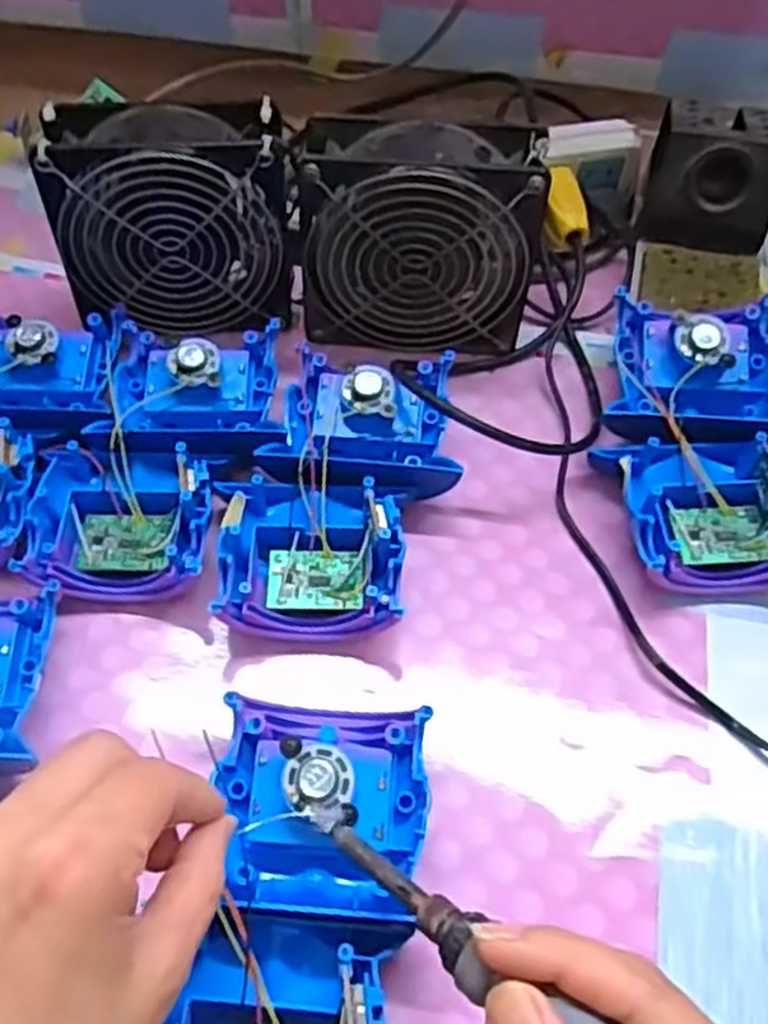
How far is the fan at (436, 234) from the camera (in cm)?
46.7
